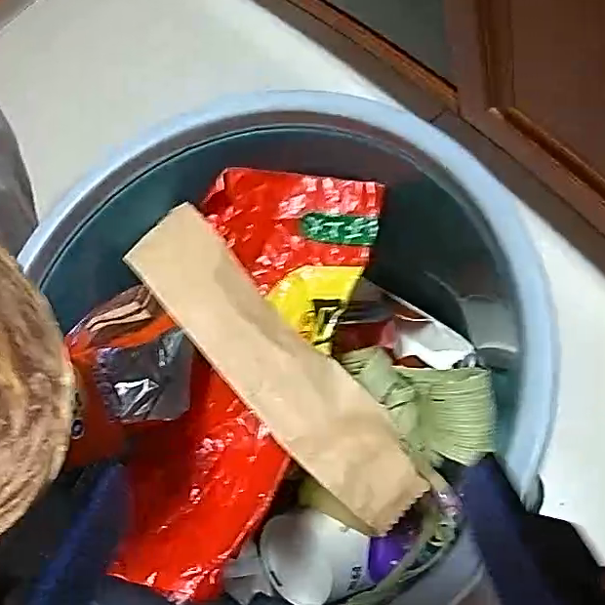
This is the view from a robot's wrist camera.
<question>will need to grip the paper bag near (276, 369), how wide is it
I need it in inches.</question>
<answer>About 1.4 in, judging by the image.</answer>
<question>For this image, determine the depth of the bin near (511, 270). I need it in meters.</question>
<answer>Estimated at 0.185 m.</answer>
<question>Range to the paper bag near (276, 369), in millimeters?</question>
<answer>The depth is 230 mm.</answer>
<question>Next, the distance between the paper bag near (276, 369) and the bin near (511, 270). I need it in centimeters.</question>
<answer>Around 9.6 cm.</answer>
